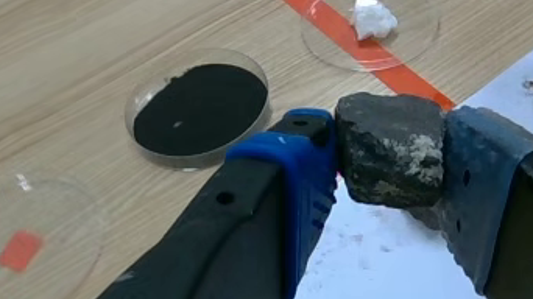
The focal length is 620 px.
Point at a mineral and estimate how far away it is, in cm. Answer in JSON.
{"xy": [388, 144], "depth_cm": 13.7}
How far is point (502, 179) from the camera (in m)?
0.12
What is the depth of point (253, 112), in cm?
35.6
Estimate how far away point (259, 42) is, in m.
0.40
